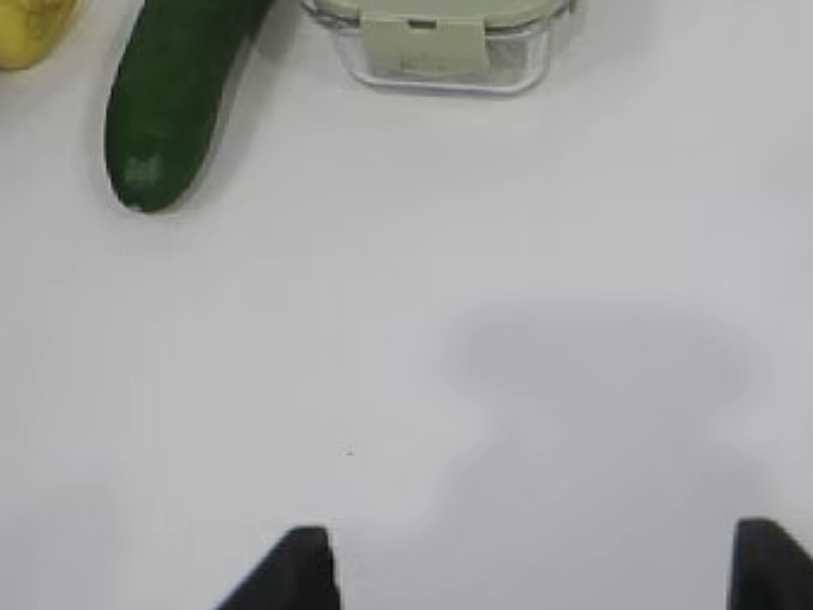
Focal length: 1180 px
| cucumber position in the image | (x=194, y=47) |
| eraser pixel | Not in the image. |
